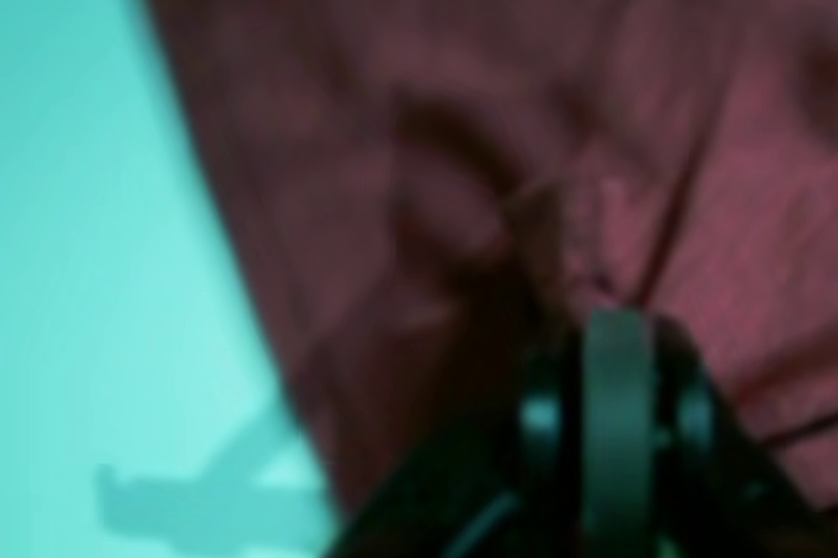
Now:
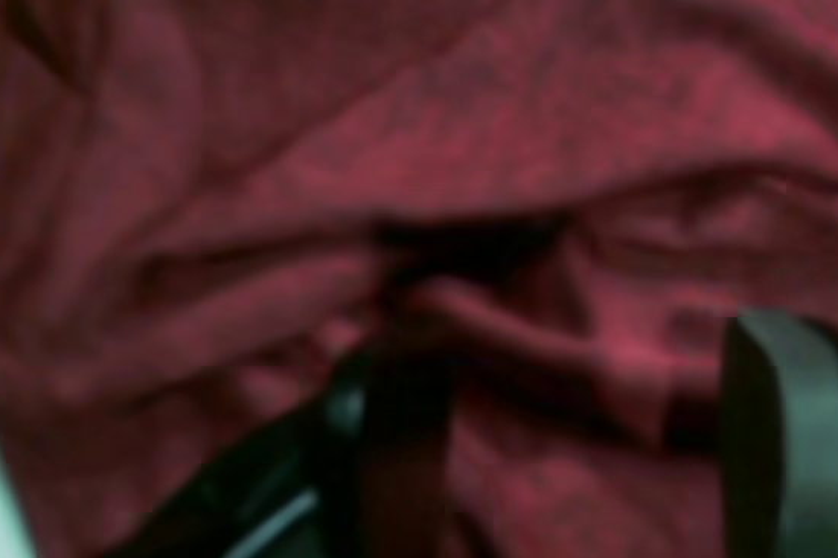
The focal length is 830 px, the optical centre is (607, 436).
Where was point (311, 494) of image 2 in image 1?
on the gripper
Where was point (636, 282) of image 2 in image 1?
out of view
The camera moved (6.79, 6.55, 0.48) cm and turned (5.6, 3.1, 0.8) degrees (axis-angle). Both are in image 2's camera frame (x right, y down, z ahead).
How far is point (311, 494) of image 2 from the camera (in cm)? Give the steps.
In image 1: it moves with the camera, so can't triangulate
Depth by eye ≈ 8.3 cm
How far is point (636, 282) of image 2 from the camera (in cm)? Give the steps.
In image 1: out of view, so can't triangulate
Depth by eye ≈ 14.4 cm
